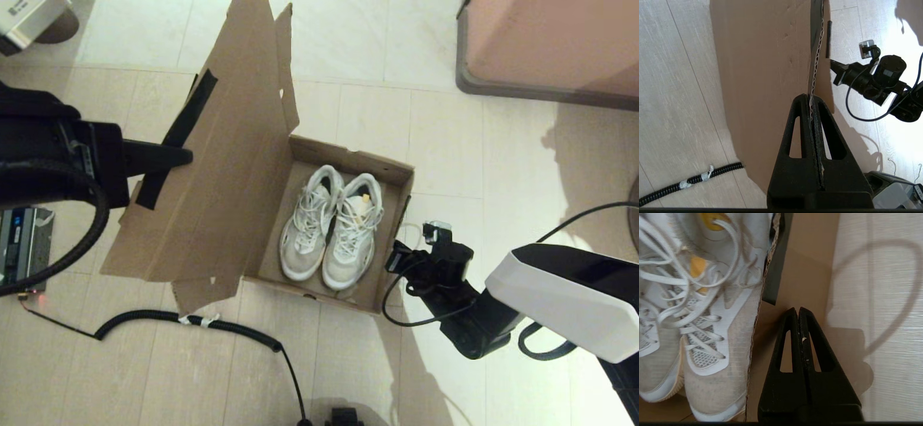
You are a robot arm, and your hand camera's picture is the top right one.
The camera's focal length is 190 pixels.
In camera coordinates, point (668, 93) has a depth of 56 cm.
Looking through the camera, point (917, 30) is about 91 cm away.
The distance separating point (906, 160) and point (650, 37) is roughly 121 cm.
